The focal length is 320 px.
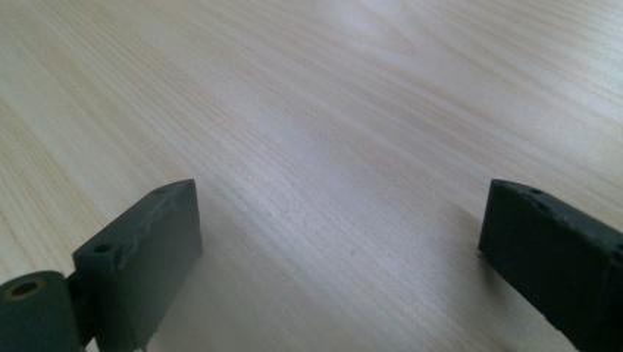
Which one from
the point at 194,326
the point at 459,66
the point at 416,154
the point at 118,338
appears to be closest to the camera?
the point at 118,338

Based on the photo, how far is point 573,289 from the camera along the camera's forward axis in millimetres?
64

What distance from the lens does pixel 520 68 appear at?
144 millimetres

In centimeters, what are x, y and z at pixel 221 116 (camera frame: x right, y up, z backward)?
(-3.7, 2.4, -13.0)

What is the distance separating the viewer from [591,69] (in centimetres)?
14.3

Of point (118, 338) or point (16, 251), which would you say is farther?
point (16, 251)

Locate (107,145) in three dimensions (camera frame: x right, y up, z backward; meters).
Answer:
(-0.079, 0.012, -0.123)

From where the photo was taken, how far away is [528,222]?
0.244ft

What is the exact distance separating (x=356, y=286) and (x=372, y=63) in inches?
3.84

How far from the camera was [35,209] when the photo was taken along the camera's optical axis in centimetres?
11.1

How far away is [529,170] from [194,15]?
16.6cm

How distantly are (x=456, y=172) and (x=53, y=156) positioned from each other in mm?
153

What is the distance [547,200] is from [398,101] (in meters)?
0.073

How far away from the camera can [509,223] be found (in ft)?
0.263

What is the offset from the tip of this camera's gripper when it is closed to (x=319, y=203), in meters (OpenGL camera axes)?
(-0.006, -0.003, 0.000)

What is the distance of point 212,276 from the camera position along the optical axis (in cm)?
10.1

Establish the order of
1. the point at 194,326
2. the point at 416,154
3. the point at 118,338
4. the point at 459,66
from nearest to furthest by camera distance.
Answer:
the point at 118,338 < the point at 194,326 < the point at 416,154 < the point at 459,66

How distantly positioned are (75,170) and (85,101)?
0.034 m

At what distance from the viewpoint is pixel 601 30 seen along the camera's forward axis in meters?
0.156

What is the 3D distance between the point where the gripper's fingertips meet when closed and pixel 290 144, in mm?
28

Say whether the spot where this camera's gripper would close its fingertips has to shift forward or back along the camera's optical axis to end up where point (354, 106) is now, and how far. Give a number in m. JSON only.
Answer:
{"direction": "forward", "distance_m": 0.021}

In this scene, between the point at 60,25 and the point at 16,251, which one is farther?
the point at 60,25

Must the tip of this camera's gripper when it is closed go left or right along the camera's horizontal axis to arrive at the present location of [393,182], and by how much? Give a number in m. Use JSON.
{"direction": "right", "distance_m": 0.021}

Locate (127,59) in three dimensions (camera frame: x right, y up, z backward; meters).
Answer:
(-0.084, 0.053, -0.145)

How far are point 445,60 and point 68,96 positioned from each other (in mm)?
167

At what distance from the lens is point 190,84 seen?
138mm

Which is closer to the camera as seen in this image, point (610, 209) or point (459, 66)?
point (610, 209)
